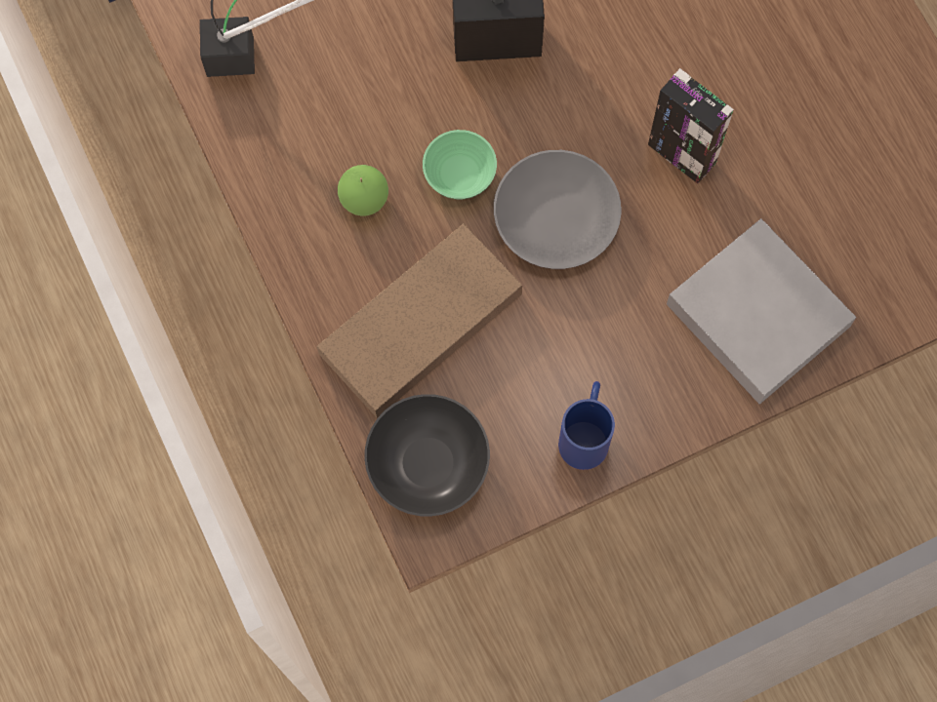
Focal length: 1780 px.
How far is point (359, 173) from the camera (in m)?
2.378
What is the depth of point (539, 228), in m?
2.415
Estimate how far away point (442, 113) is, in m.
2.469
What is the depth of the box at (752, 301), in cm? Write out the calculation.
Real span: about 18.6 cm
Opposite edges: (712, 258), (808, 362)
Apparent span = sqrt((808 - 712)^2 + (362 - 258)^2) = 142 px
Depth = focal length * real span / apparent span = 1780 * 18.6 / 142 = 233.2 cm
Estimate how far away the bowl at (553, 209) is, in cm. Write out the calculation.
Real span: about 16.9 cm
Opposite edges: (494, 209), (620, 209)
Apparent span = 620 - 494 = 126 px
Depth = focal length * real span / apparent span = 1780 * 16.9 / 126 = 238.7 cm
